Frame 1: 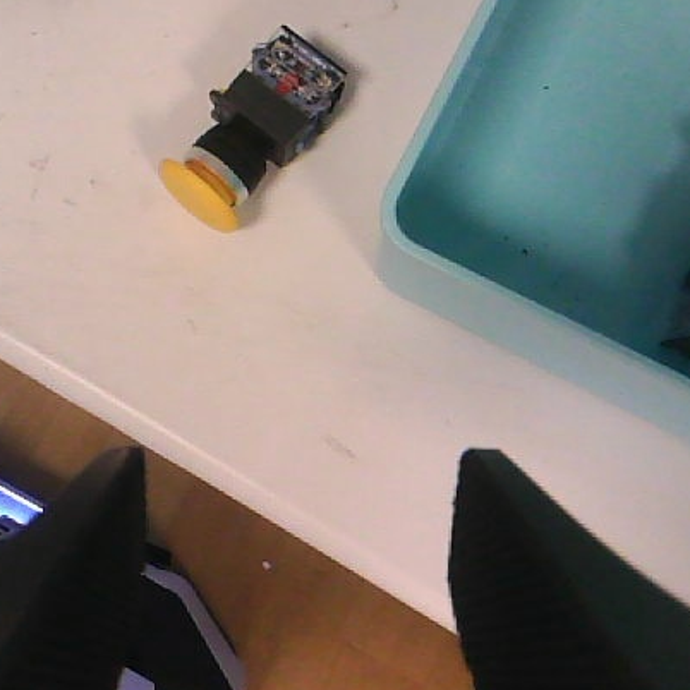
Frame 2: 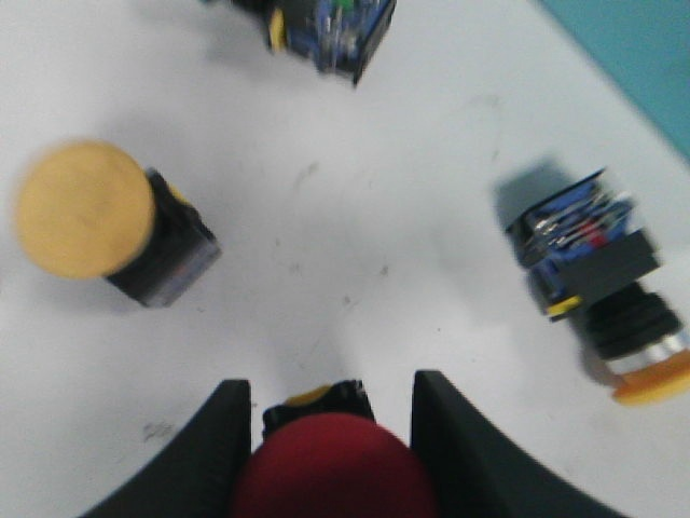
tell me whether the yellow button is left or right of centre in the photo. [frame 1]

Left.

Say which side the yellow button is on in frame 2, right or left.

Left.

